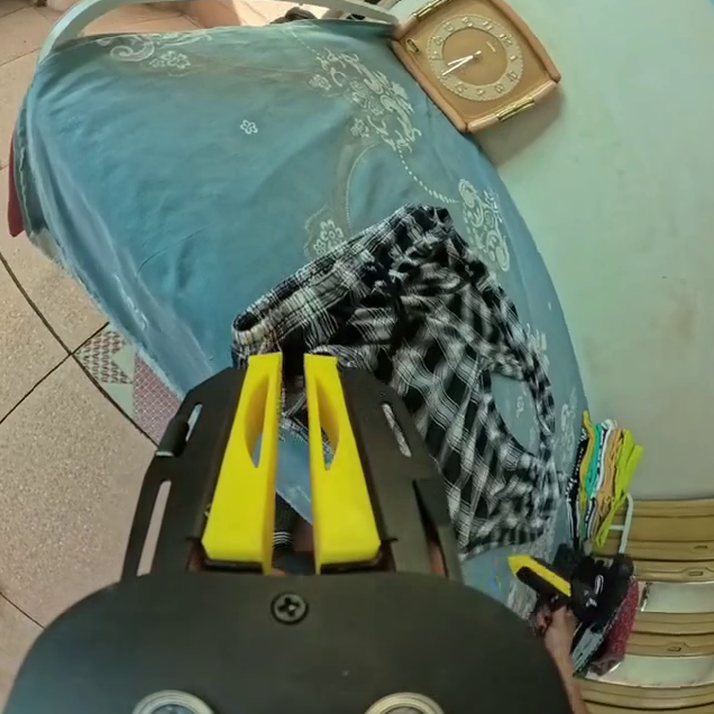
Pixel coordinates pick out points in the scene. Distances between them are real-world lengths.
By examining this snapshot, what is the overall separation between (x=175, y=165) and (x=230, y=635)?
463 millimetres

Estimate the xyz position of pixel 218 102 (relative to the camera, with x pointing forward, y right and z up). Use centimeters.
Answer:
(37.7, -19.6, 41.3)

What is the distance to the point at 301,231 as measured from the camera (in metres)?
0.43

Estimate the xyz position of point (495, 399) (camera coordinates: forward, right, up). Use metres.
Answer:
(0.712, 0.327, -0.094)

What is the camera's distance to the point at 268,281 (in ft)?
1.25

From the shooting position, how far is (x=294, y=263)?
0.41 m

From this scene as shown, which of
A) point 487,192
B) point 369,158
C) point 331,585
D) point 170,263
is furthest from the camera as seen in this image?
point 487,192

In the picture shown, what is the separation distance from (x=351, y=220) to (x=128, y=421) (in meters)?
0.84

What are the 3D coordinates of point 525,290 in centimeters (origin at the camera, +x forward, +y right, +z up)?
(98.9, 57.2, 22.2)

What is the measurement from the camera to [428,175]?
2.339ft

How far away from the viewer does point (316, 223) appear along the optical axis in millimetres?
451

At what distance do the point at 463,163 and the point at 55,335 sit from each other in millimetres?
1369

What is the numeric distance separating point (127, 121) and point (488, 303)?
792 millimetres

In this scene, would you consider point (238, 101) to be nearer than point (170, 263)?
No

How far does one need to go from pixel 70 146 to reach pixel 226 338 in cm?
34.6

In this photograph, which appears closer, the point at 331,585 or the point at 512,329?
the point at 331,585

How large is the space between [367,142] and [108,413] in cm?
100.0

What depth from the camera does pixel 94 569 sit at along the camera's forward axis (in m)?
0.59

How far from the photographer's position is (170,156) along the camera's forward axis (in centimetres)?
31.8

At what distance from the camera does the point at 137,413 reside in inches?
31.07

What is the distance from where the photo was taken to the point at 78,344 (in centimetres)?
70.1

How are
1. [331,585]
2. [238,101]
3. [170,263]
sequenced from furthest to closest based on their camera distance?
[238,101] → [170,263] → [331,585]

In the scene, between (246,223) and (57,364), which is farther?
(57,364)
